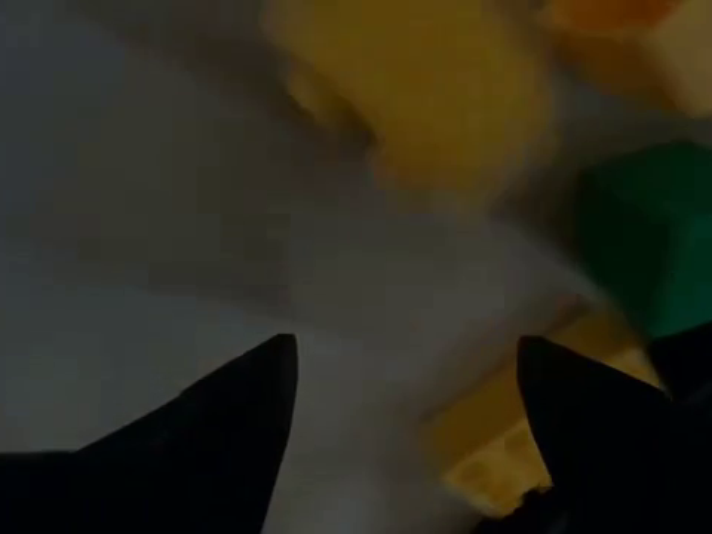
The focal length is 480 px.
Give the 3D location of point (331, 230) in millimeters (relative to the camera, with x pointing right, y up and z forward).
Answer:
(-6, 8, 111)

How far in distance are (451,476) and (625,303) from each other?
7.2cm

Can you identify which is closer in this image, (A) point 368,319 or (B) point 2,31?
(B) point 2,31

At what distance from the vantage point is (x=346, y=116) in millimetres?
91

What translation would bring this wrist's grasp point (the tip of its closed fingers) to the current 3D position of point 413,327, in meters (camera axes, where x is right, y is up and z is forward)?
(0.003, 0.002, 0.023)

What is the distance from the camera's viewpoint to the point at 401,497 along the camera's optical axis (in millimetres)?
179

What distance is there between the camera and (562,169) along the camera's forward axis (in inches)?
4.48

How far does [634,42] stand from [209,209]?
0.274 ft

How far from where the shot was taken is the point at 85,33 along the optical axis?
3.20 inches

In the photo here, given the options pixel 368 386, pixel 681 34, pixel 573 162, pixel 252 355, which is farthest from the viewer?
pixel 368 386

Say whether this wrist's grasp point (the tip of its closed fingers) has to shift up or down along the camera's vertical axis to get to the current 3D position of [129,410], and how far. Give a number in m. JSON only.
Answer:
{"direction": "down", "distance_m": 0.019}

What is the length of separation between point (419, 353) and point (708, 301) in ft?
0.236

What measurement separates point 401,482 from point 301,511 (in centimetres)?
3.7

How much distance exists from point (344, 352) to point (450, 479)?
0.054 meters

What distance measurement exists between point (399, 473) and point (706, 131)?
14.0cm

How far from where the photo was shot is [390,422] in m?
0.153

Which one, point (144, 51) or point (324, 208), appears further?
point (324, 208)

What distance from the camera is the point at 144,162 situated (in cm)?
9.5

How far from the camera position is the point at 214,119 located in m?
0.093

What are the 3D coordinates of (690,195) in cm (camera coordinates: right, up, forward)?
(7.1, 1.5, 10.0)

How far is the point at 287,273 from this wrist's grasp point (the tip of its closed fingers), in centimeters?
3.5

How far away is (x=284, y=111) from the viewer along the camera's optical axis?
0.094m

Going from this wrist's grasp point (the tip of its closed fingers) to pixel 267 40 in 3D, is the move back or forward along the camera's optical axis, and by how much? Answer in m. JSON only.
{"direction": "back", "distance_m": 0.022}

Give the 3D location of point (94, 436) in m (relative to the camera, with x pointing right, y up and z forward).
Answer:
(-0.072, -0.047, 0.132)

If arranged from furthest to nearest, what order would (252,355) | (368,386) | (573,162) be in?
(368,386), (573,162), (252,355)

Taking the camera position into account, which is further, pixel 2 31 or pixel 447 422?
pixel 447 422

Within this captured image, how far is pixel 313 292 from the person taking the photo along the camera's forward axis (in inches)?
4.70
